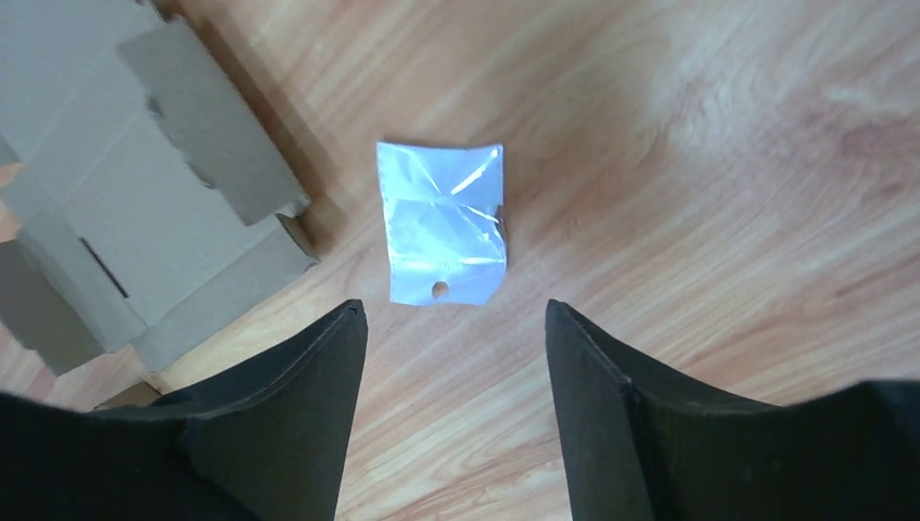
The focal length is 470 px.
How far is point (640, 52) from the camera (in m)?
0.146
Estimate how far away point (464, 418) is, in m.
0.219
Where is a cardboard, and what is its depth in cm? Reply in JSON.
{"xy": [151, 195], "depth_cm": 22.5}
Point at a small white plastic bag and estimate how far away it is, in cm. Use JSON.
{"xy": [442, 183], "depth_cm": 18.0}
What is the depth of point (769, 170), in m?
0.147
